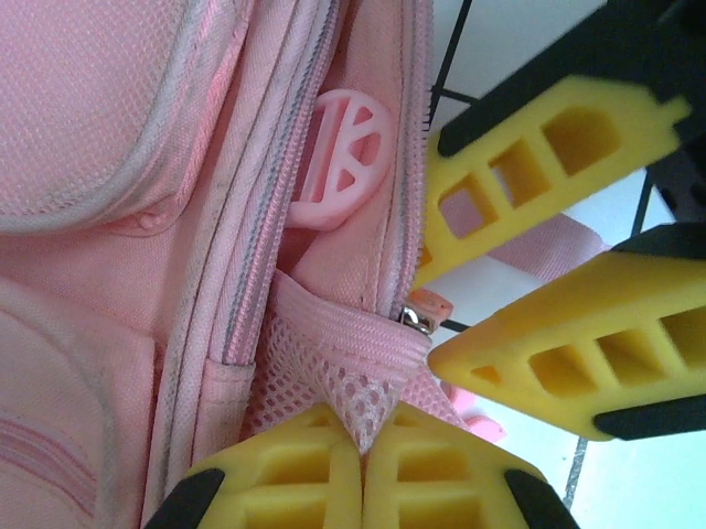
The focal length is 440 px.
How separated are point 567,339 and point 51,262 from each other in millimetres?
142

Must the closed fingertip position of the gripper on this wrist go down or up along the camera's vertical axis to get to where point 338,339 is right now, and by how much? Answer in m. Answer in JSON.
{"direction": "up", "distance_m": 0.021}

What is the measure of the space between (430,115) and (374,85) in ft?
0.368

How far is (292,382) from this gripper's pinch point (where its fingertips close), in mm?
17

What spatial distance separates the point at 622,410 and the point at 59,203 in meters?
0.137

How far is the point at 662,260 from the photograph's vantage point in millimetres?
87

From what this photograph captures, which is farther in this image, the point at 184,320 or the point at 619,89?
the point at 184,320

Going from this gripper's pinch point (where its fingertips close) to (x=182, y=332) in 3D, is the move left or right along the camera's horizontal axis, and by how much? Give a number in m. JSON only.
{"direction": "left", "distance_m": 0.038}

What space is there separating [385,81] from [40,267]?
11.6cm

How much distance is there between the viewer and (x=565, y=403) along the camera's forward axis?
0.291ft

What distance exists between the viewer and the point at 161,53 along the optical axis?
10.3cm

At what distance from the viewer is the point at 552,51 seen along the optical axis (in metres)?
0.074

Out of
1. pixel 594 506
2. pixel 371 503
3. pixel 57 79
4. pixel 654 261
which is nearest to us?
pixel 371 503

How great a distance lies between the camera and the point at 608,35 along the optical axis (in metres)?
0.069

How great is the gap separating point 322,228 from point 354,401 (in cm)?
4.1

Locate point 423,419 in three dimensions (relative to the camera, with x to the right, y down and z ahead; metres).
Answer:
(0.014, 0.029, 0.082)

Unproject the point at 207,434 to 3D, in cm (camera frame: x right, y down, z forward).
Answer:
(-3.1, 3.7, 9.5)

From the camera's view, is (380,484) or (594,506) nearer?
(380,484)

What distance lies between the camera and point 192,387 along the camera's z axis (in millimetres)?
93

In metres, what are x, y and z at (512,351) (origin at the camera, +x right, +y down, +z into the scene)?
(0.034, 0.017, 0.091)

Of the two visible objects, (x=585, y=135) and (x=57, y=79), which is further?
(x=57, y=79)

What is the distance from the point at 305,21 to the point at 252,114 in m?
0.022

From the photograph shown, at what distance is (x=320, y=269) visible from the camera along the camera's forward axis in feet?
0.305

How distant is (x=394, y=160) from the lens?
0.088 meters

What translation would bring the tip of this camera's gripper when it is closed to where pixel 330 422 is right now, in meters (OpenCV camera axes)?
(-0.005, -0.006, -0.014)

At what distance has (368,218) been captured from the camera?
0.089 metres

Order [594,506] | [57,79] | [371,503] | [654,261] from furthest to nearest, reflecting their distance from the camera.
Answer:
[594,506]
[57,79]
[654,261]
[371,503]
